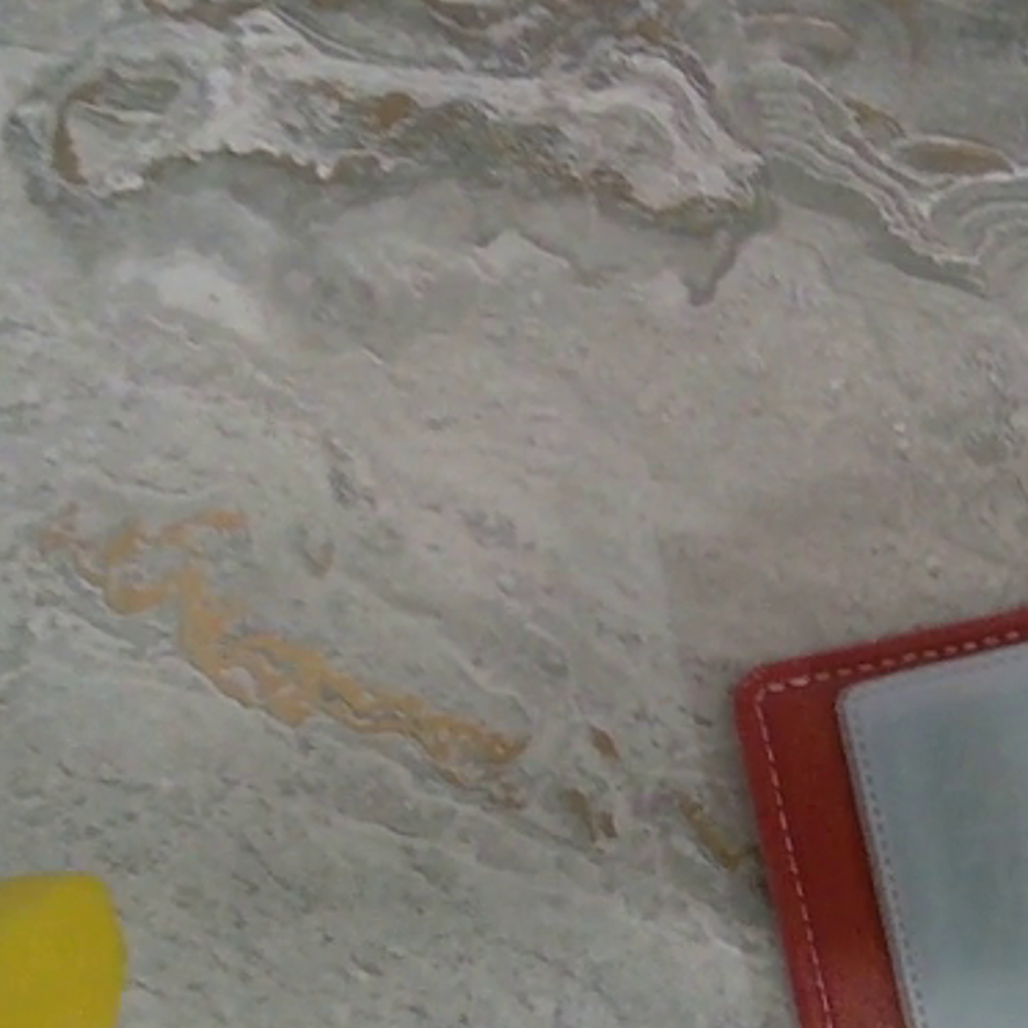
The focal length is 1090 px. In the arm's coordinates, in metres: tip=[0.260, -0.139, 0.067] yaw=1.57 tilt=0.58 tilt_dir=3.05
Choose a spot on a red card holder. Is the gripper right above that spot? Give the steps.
Red card holder: at (797, 764)
Where the gripper would land: (634, 841)
Offset right in the picture ≈ 0.022 m
Offset up in the picture ≈ 0.010 m
Picture right, in the arm's axes = (cos(yaw), sin(yaw)) = (cos(1.57), sin(1.57)) = (0.001, 1.000)
Picture up, in the arm's axes = (-sin(yaw), cos(yaw)) = (-1.000, 0.001)
Move = offset right × picture right + offset up × picture up = 0.022 × (0.001, 1.000) + 0.010 × (-1.000, 0.001) = (-0.010, 0.022) m
Goal = tip + move = (0.260, -0.139) + (-0.010, 0.022) = (0.250, -0.117) m
Distance to move = √((-0.010)² + 0.022²) = 0.024 m
Lined up (within 0.02 m)? 0.024 ≥ 0.02, so no
